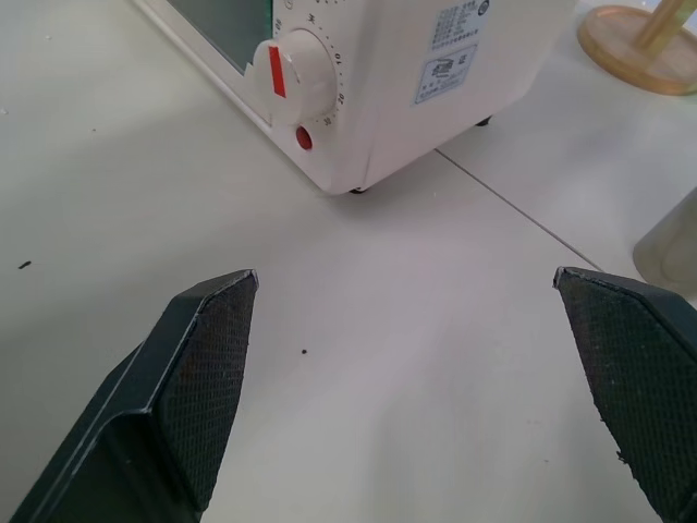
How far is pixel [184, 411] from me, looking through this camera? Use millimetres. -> It's about 64 mm away.
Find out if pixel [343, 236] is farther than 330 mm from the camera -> no
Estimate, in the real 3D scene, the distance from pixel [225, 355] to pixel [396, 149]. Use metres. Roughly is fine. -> ~0.18 m
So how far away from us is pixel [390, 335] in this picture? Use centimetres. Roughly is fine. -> 22 cm, roughly.
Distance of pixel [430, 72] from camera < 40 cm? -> yes
